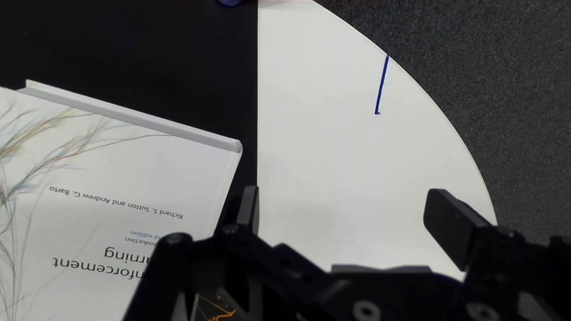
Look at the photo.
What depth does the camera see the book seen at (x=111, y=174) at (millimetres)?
257
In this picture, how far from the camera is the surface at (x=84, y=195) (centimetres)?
26.1
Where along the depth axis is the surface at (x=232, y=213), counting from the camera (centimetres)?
12.6
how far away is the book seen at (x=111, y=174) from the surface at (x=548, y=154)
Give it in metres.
1.630
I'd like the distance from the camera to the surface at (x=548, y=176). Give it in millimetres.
1329
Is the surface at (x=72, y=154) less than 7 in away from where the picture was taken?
no
